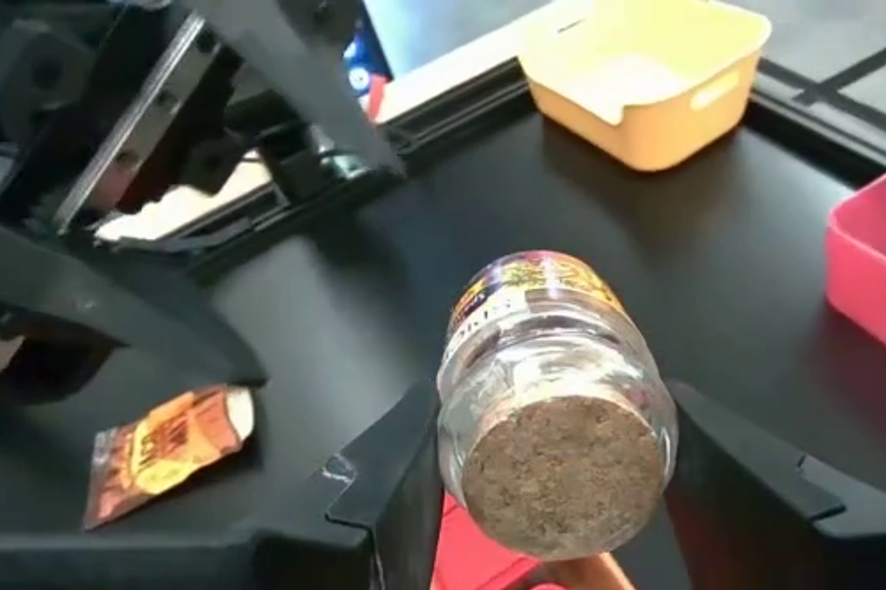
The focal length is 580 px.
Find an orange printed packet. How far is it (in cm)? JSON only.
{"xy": [149, 452], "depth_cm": 40.8}
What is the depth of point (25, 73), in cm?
14.0
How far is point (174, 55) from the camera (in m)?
0.15
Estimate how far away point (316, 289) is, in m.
0.49
